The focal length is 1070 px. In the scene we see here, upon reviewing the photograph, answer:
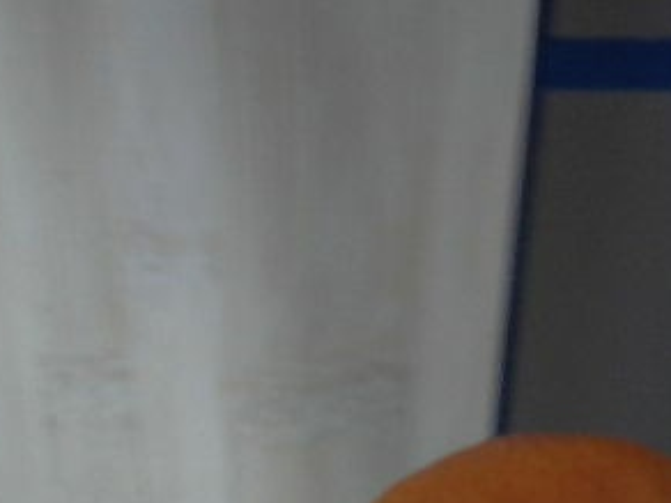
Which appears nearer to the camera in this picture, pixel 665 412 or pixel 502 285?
pixel 502 285

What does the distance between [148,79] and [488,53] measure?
0.059 metres

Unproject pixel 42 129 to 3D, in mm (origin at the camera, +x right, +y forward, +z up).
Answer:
(-52, 200, 21)

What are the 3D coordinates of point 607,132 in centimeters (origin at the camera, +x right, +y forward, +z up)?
(5.2, 20.1, 2.3)

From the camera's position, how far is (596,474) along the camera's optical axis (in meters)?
0.136

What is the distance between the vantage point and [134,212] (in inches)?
8.04

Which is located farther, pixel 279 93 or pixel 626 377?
pixel 626 377

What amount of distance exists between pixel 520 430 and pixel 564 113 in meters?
0.070

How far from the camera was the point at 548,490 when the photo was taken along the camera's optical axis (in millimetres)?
134

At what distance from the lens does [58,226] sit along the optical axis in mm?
207

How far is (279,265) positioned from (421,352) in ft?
0.107

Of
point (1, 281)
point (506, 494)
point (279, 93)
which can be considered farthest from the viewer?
point (1, 281)

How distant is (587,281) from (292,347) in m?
0.061

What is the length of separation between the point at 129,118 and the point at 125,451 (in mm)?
71

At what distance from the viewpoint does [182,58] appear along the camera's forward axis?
0.192 meters

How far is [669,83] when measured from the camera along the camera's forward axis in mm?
197

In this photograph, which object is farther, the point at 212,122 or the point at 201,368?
the point at 201,368

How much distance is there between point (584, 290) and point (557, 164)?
2.8 centimetres

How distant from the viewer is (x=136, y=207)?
8.02 inches

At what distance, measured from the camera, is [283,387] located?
0.215 m

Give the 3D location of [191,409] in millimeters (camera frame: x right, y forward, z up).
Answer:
(-29, 220, -32)

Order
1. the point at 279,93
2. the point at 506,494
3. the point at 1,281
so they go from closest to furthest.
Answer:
1. the point at 506,494
2. the point at 279,93
3. the point at 1,281

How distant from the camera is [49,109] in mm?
199
